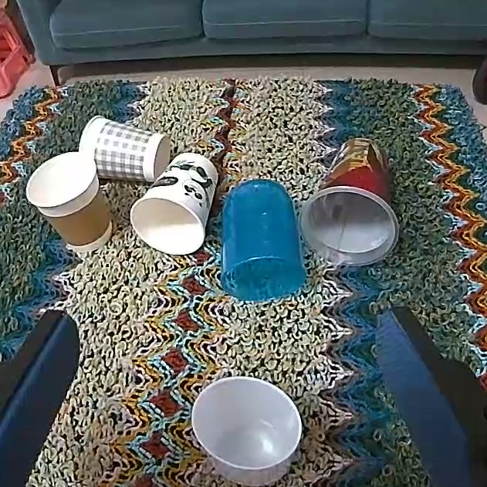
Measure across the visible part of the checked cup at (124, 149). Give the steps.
Real size ≈ 5.9 cm
Opposite edges: (116, 179), (130, 127)
Size in pixels = √((130 - 116)² + (179 - 127)²) = 54 px
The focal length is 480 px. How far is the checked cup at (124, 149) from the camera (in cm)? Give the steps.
Distance = focal length × real size / size in pixels = 480 × 5.9 / 54 = 52.4 cm
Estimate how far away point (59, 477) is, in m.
0.311
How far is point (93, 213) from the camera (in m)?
0.439
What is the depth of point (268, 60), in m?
1.745
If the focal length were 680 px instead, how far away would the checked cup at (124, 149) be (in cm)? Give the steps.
Distance = focal length × real size / size in pixels = 680 × 5.9 / 54 = 74.3 cm
